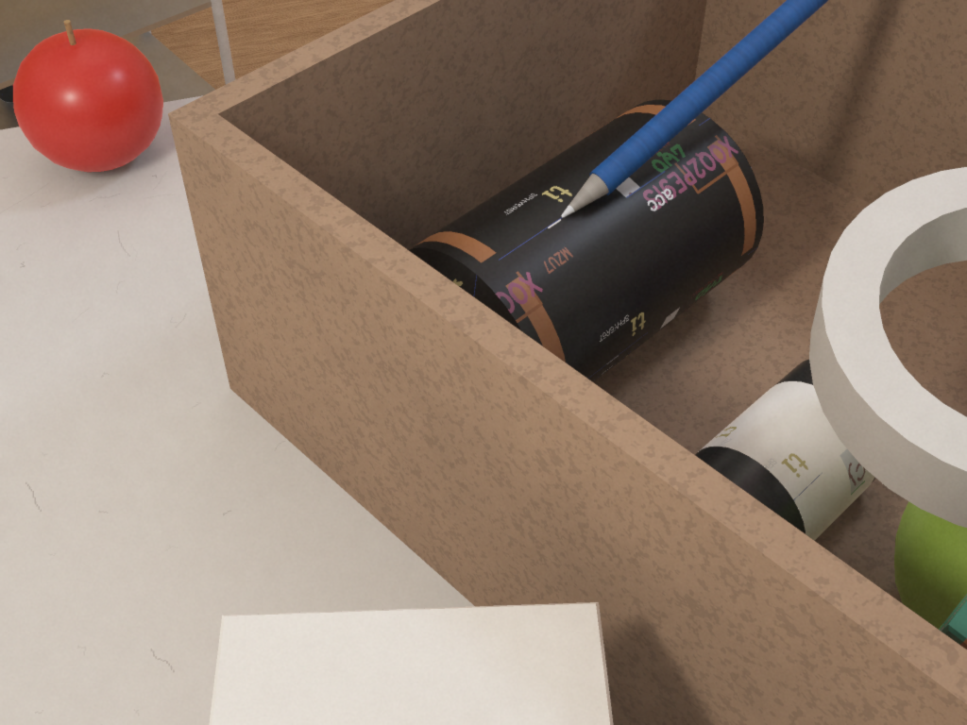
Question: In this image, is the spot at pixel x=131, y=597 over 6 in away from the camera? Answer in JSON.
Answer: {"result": true}

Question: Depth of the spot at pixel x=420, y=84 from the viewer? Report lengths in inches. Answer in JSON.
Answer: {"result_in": 16.2}

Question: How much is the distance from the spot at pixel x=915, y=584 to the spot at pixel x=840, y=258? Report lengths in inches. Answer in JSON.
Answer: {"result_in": 3.6}

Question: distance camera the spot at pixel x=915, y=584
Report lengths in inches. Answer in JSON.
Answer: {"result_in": 13.2}

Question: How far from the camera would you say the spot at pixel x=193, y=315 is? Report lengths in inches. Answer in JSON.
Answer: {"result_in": 18.4}

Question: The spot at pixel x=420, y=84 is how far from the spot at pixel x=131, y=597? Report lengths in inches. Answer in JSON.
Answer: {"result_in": 7.5}

